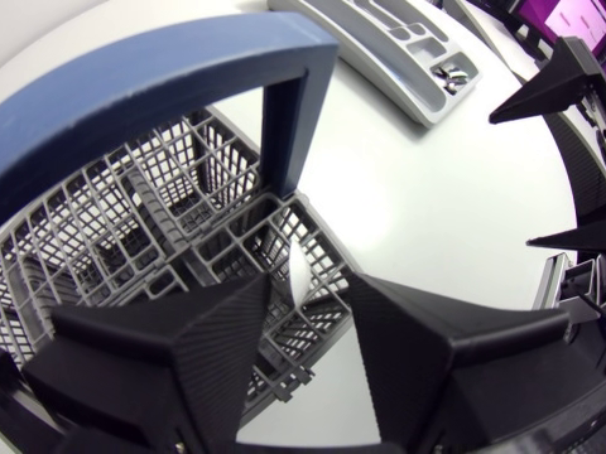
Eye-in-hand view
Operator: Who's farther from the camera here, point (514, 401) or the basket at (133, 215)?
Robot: Comparing how far point (514, 401) and the basket at (133, 215) are from the camera, the farther is the basket at (133, 215).
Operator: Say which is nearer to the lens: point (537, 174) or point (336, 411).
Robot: In this photo, of point (537, 174) and point (336, 411), the one closer to the camera is point (336, 411).
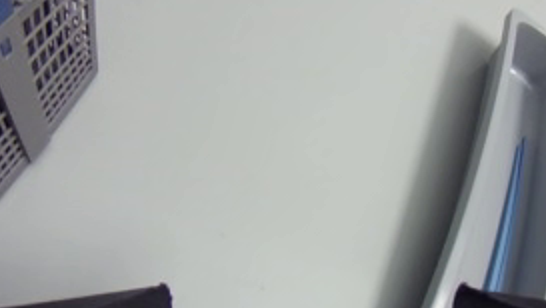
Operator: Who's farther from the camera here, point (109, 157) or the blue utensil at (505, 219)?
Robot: Comparing how far point (109, 157) and the blue utensil at (505, 219) are from the camera, the farther is the blue utensil at (505, 219).
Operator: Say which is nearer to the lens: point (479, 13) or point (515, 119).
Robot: In this photo, of point (479, 13) and point (515, 119), the one closer to the camera is point (515, 119).
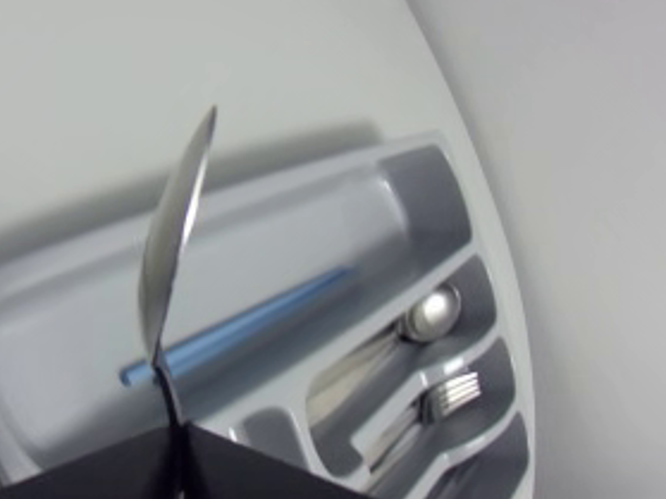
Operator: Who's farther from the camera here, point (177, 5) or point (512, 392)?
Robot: Comparing how far point (177, 5) and point (512, 392) are from the camera, the farther is point (512, 392).
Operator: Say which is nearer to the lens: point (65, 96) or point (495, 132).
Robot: In this photo, of point (65, 96) and point (495, 132), the one closer to the camera is point (65, 96).
